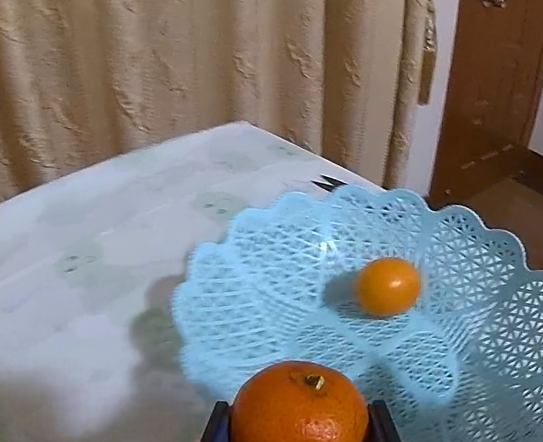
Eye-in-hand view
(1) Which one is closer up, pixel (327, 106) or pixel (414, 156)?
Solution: The nearer one is pixel (327, 106).
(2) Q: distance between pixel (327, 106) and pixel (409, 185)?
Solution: ~0.67 m
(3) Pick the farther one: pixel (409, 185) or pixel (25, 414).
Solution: It's pixel (409, 185).
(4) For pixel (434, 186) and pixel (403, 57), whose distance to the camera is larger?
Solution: Pixel (434, 186) is further away.
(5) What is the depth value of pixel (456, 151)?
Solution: The depth is 1.58 m.
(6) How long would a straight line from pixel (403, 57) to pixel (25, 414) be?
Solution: Roughly 0.94 m in a straight line.
